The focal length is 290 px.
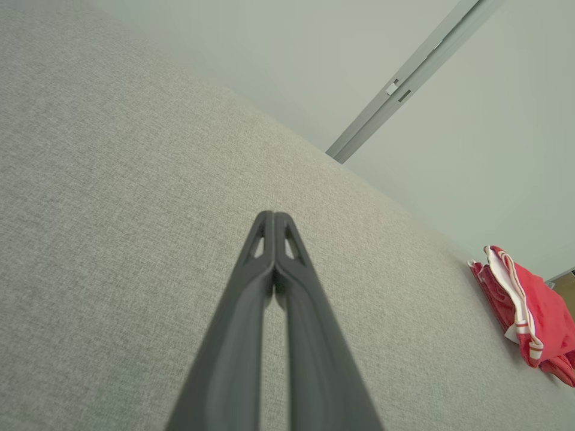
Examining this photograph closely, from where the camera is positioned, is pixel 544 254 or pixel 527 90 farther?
pixel 544 254

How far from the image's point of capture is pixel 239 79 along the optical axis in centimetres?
67.4

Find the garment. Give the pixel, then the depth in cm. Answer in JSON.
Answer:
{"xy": [547, 312], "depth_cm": 44.0}

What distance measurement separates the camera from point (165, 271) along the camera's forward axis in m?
0.18

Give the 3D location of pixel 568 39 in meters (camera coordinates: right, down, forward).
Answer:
(0.622, -0.388, 0.634)

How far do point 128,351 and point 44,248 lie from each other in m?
0.07

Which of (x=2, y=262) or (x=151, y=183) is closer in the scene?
(x=2, y=262)

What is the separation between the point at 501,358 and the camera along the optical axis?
1.236 ft

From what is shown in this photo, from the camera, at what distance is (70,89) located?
0.22m

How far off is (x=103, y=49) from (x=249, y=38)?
41.4 centimetres

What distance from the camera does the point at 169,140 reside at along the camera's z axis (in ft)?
0.82

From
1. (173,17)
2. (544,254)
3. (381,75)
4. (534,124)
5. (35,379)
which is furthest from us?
(544,254)

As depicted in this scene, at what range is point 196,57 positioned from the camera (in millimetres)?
640

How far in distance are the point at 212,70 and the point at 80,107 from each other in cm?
51.0

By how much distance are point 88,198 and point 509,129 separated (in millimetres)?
935

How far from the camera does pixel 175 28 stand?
602mm

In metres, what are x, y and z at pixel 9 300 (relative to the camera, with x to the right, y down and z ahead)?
(-0.134, 0.041, 0.127)

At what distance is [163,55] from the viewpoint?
35.4 centimetres
